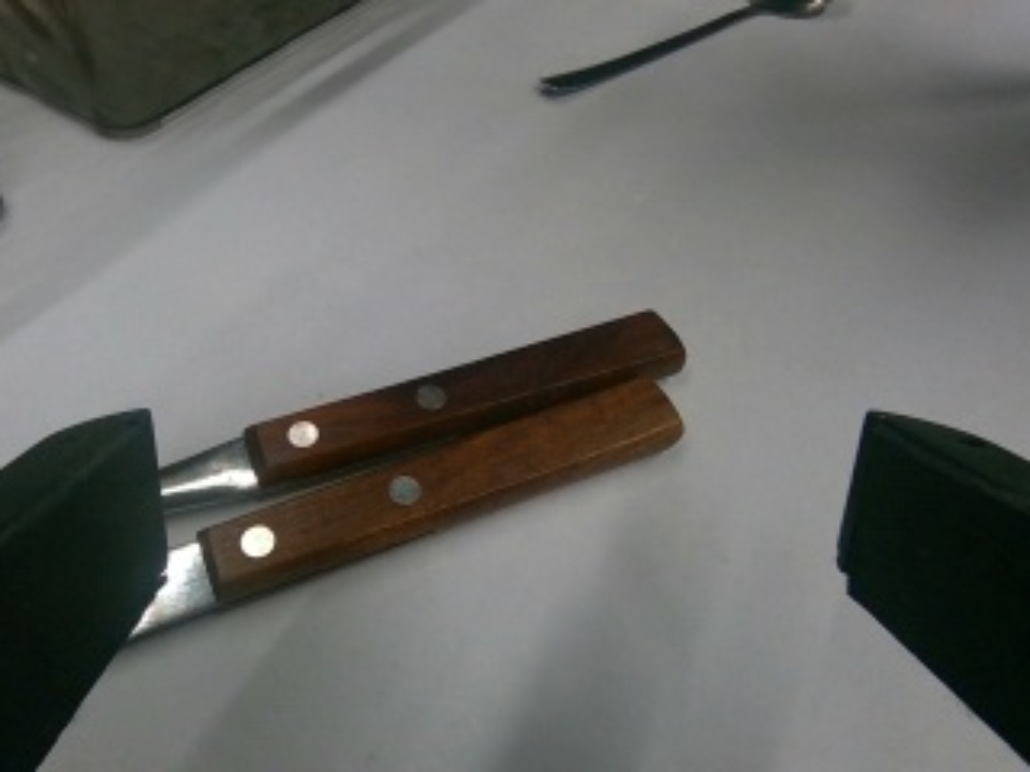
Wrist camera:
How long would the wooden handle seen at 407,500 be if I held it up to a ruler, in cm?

Physically, the wooden handle seen at 407,500 is about 9.8 centimetres in length.

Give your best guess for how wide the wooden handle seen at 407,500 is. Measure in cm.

The estimated width of the wooden handle seen at 407,500 is 1.4 centimetres.

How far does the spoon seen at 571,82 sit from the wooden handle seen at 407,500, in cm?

The straight-line distance between the wooden handle seen at 407,500 and the spoon seen at 571,82 is 17.5 centimetres.

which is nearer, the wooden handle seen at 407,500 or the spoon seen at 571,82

Of the wooden handle seen at 407,500 and the spoon seen at 571,82, the one in front from the camera's view is the wooden handle.

